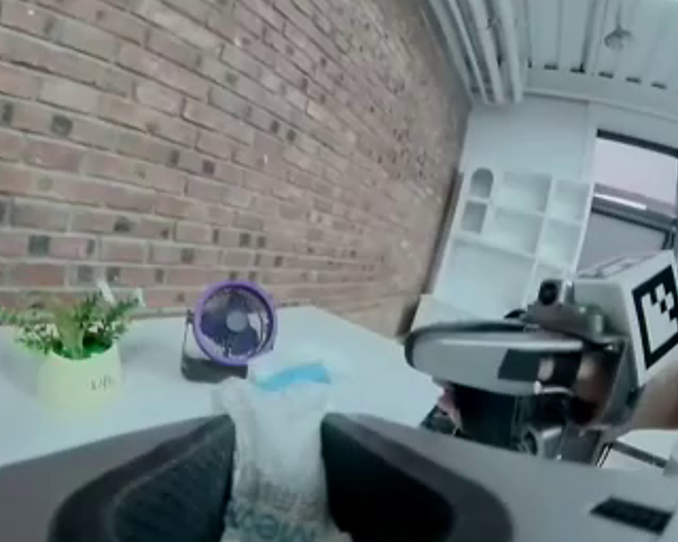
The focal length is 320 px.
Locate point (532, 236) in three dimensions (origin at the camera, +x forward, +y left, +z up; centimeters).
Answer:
(244.9, -156.1, 27.1)

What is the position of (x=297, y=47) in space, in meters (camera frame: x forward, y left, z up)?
(0.859, 0.104, 0.690)

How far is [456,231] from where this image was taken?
2665mm

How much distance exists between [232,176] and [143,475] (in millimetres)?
843

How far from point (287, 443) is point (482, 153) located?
321.1 cm

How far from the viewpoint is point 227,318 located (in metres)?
0.524

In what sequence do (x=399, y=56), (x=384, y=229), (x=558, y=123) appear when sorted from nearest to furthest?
(x=399, y=56) → (x=384, y=229) → (x=558, y=123)

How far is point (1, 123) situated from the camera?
1.063 ft

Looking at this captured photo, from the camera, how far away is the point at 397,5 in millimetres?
1281

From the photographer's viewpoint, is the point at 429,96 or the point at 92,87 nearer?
the point at 92,87

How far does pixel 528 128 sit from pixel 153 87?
120.72 inches

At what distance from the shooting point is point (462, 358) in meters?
0.184

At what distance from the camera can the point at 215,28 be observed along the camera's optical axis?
0.615m

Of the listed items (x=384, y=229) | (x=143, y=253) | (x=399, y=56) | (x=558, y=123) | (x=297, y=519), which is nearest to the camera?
(x=297, y=519)

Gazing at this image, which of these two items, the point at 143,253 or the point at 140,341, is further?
the point at 143,253

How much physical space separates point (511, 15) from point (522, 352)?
7.304 ft

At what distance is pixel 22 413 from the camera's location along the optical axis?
271mm

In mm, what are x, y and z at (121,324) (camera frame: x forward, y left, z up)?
(403, 320, -84)

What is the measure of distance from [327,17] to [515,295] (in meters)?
2.411

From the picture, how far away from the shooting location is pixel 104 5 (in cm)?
39.7

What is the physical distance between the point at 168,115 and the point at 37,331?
52.8cm

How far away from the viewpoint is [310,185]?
1.109m

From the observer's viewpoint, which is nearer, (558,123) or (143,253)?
(143,253)
